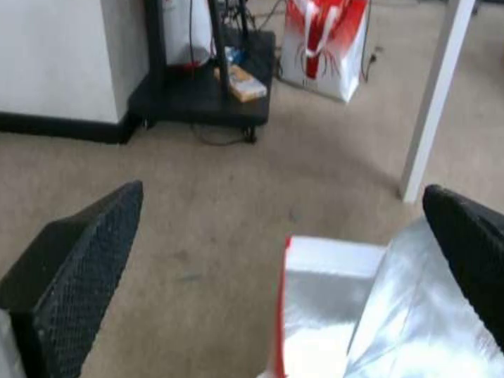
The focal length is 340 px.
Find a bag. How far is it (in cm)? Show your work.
Pixel: (325, 20)
Opposite edges: (284, 28), (363, 39)
Size in the image = √((363 − 284)² + (39 − 28)²) = 80 px
True size ≈ 28.9 cm
Depth = focal length × true size ÷ size in the image = 340 × 28.9 ÷ 80 = 122.8 cm
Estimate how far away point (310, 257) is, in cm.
30.0
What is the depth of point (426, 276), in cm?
34.5
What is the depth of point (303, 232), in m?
0.782
